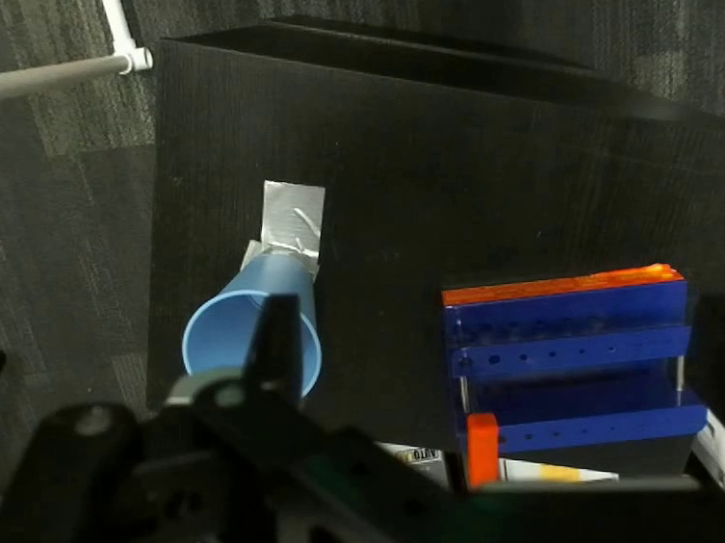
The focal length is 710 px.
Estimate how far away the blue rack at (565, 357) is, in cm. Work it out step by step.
True size ≈ 12.1 cm
Edges: (566, 293), (583, 443)
Size in the image = √((583 − 566)² + (443 − 293)²) = 151 px
Distance from the camera = focal length × true size ÷ size in the image = 710 × 12.1 ÷ 151 = 56.9 cm
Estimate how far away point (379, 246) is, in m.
0.591
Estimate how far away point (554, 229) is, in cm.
58.2
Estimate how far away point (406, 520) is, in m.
0.080
